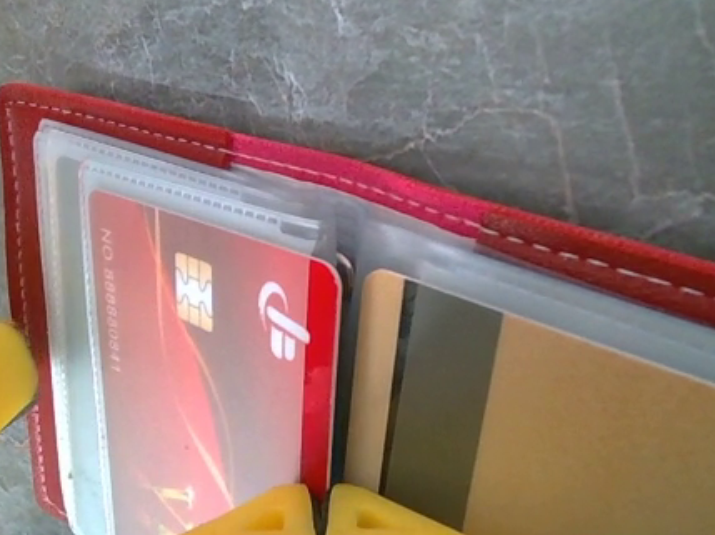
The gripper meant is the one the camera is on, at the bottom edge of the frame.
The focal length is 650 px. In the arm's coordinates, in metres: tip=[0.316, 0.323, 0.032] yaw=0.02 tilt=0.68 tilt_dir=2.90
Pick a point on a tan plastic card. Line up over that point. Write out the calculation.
Tan plastic card: pixel (619, 482)
Where the gripper would land: (379, 477)
Error right in the image ≈ 0.036 m
Error up in the image ≈ 0.019 m
Image right, in the arm's axes = (cos(yaw), sin(yaw)) = (cos(0.02), sin(0.02)) = (1.000, 0.020)
Image up, in the arm's axes = (-sin(yaw), cos(yaw)) = (-0.020, 1.000)
Move = error right × image right + error up × image up = 0.036 × (1.000, 0.020) + 0.019 × (-0.020, 1.000) = (0.036, 0.020) m
New position = tip + move = (0.316, 0.323) + (0.036, 0.020) = (0.352, 0.343) m
Distance to move = √(0.036² + 0.020²) = 0.041 m
Lined up already (within 0.02 m)? 0.041 ≥ 0.02, so no
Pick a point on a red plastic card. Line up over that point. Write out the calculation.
Red plastic card: pixel (210, 382)
Where the gripper would land: (379, 477)
Error right in the image ≈ -0.023 m
Error up in the image ≈ 0.014 m
Image right, in the arm's axes = (cos(yaw), sin(yaw)) = (cos(0.02), sin(0.02)) = (1.000, 0.020)
Image up, in the arm's axes = (-sin(yaw), cos(yaw)) = (-0.020, 1.000)
Move = error right × image right + error up × image up = -0.023 × (1.000, 0.020) + 0.014 × (-0.020, 1.000) = (-0.023, 0.014) m
New position = tip + move = (0.316, 0.323) + (-0.023, 0.014) = (0.293, 0.337) m
Distance to move = √((-0.023)² + 0.014²) = 0.027 m
Lined up already (within 0.02 m)? 0.027 ≥ 0.02, so no
